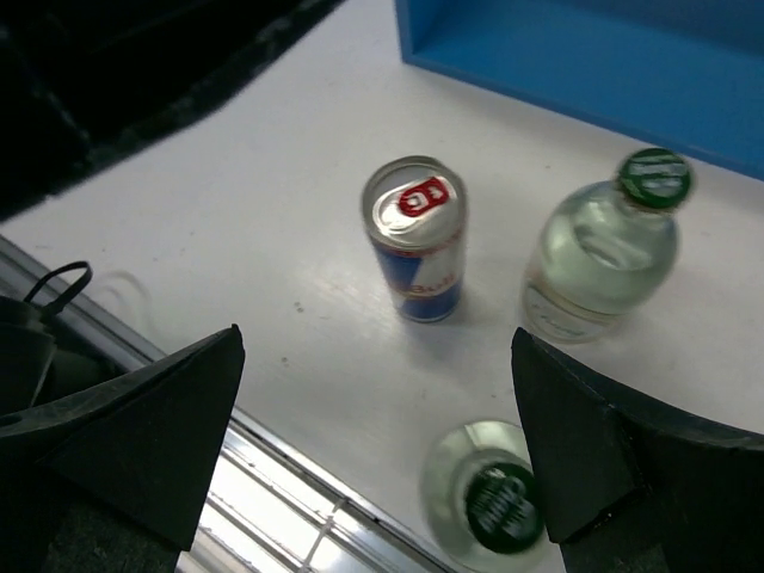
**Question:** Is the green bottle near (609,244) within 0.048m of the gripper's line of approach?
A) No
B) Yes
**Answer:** A)

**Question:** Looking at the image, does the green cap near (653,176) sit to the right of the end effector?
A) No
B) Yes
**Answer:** B)

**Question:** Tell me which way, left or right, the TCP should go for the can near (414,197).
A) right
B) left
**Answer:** A)

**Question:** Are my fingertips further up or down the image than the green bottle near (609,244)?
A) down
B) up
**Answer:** A)

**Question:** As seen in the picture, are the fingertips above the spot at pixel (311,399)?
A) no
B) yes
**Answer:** B)

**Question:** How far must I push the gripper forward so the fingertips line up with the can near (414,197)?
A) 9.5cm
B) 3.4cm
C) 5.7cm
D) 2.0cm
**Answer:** A)

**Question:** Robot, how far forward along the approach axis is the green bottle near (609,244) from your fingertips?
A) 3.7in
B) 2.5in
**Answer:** B)

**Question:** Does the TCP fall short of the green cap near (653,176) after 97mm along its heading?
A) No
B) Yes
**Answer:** A)

